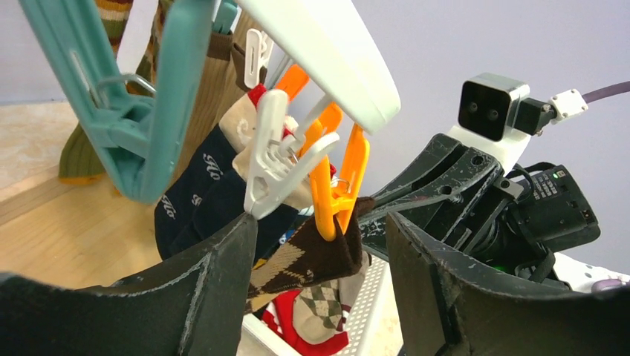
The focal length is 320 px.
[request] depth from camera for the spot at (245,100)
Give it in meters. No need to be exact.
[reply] 0.29 m
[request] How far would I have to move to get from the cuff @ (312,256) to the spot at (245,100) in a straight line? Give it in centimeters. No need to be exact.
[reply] 18 cm
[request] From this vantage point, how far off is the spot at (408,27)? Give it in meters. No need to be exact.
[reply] 0.71 m
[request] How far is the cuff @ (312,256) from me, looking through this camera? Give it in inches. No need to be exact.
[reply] 7 in
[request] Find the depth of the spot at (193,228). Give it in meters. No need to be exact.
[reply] 0.34 m
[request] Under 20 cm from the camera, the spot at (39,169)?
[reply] No
